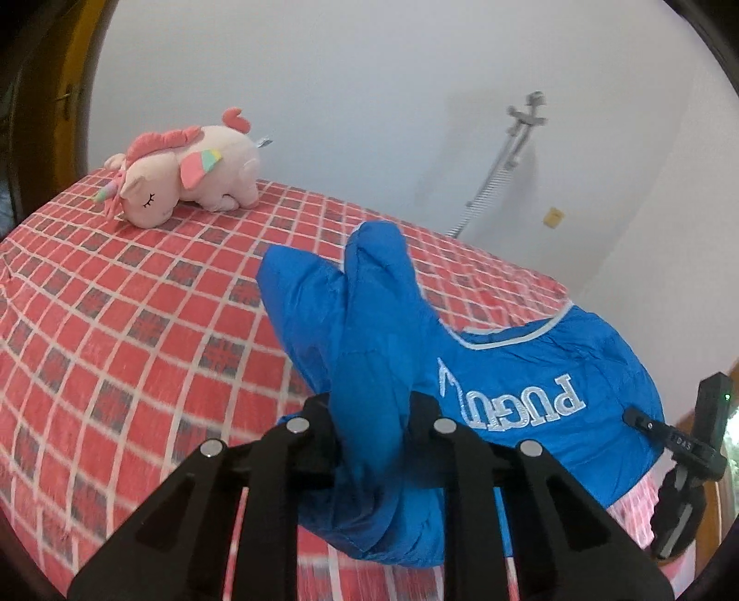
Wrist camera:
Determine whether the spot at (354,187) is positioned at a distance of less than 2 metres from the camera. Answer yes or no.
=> Yes.
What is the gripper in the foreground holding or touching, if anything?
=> It is holding a piece of blue fabric that looks like a garment.
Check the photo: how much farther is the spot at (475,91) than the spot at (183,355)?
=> Around 0.514 metres deeper.
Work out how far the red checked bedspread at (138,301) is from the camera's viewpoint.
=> Depth: 0.252 metres.
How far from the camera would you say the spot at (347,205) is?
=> About 0.653 metres.
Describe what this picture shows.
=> A black gripper holds a blue garment with white lettering over a red checked cover, with a second gripper at the right and a pale pink stuffed unicorn lying near a plain wall.
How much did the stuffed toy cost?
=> The photo can't tell.
